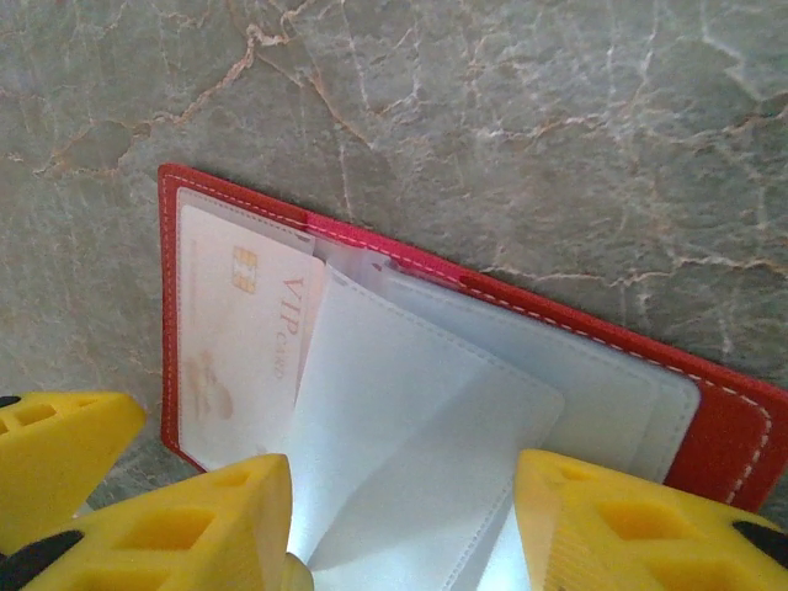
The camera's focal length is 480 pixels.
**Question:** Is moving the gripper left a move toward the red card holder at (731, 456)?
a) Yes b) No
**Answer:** b

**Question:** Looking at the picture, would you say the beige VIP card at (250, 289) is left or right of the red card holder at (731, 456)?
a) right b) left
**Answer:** b

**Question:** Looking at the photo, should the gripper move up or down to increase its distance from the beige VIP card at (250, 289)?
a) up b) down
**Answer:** b

